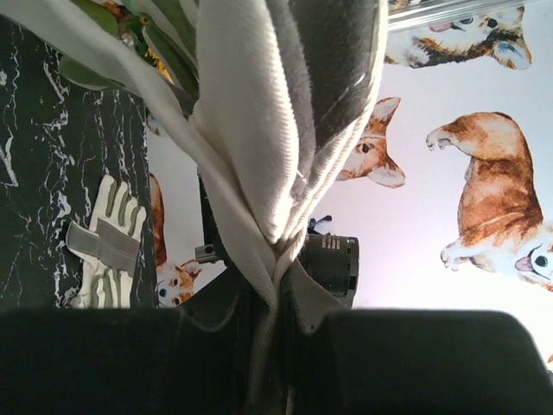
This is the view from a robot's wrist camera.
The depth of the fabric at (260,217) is 100 millimetres.
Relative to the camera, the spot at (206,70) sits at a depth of 81 millimetres.
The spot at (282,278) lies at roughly 108 millimetres from the camera.
